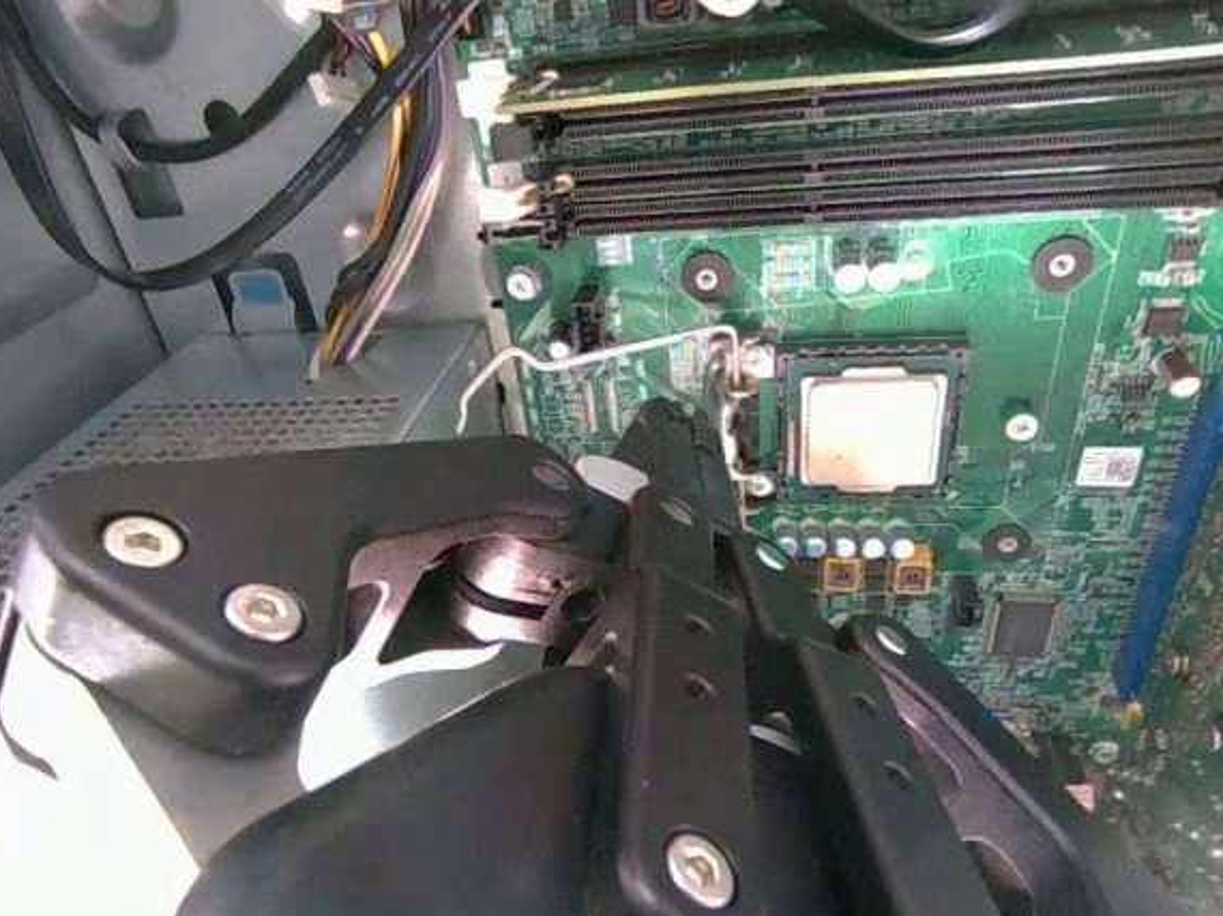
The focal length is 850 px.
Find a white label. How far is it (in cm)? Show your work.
Position in the image: (1108, 466)
Opposite edges: (1080, 467), (1140, 467)
Size in pixels = 1140 - 1080 = 60 px
Actual size ≈ 1.4 cm
Distance = focal length × actual size / size in pixels = 850 × 1.4 / 60 = 19.8 cm
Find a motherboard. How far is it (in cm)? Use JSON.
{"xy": [964, 294], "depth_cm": 18.8}
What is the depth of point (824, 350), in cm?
19.9
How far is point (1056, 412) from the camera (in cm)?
20.0
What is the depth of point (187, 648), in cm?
6.6
